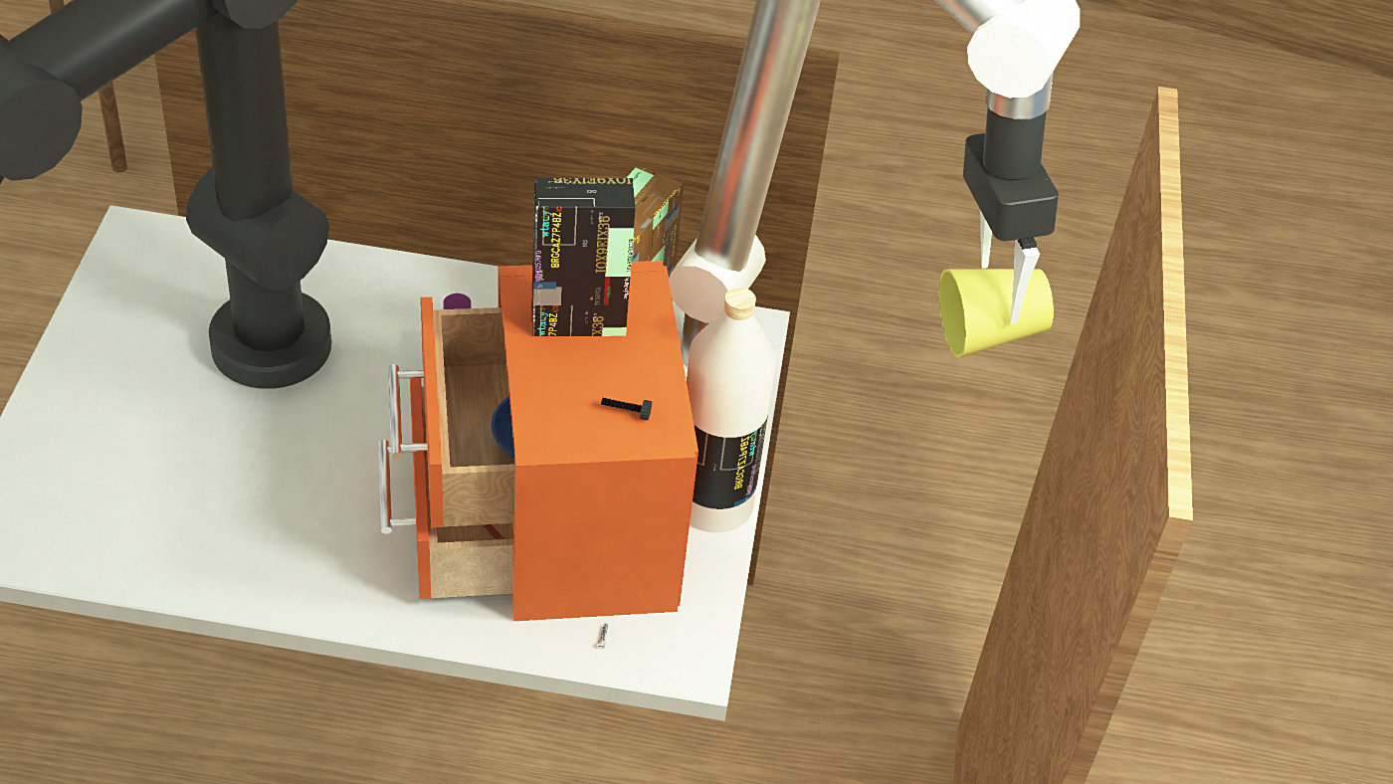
Between the cup at (989, 308) and the bottle at (729, 412), what's the distance? Round it. Write numbers in words.
=> Twenty-eight centimetres
In the real world, how wide is the box at (582, 256)? Round it. Write numbers in words.
=> Nine centimetres
Any idea how wide the bottle at (729, 412) is? Round it. Write numbers in words.
=> Eight centimetres
Checking: how far is the cup from my camera right now? Round it. Write numbers in words.
=> One hundred ninety-nine centimetres
How far would I have to move to get from the box at (582, 256) to the bolt at (631, 407) in a straight line? Round it. Write numbers in words.
=> Fifteen centimetres
